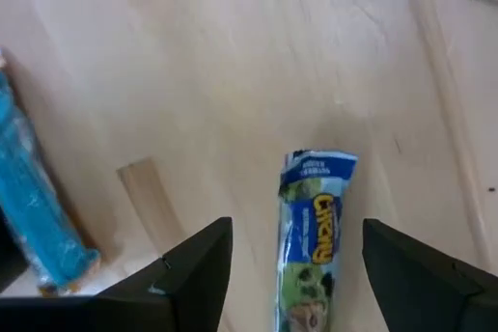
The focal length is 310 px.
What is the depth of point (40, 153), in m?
0.176
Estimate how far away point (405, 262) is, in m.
0.077
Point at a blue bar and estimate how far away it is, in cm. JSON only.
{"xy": [15, 168], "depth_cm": 15.3}
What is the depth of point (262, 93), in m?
0.146
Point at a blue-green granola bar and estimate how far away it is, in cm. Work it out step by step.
Position in the image: (314, 245)
Opposite edges: (279, 244), (337, 253)
Span in the image = √((337 − 279)² + (253 − 244)²) = 59 px
Actual span ≈ 2.6 cm
Distance = focal length × actual span / span in the image = 310 × 2.6 / 59 = 13.7 cm
